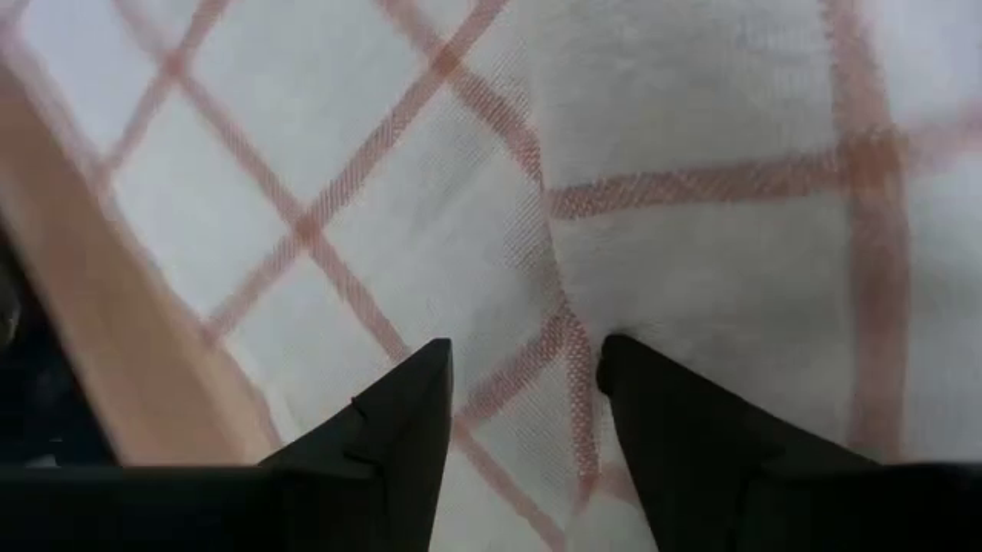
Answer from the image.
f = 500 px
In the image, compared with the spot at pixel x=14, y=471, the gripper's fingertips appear higher.
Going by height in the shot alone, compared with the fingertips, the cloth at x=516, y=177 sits higher.
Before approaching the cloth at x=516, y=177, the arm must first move 5 millimetres left and 39 millimetres up.
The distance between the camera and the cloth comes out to 108 millimetres.
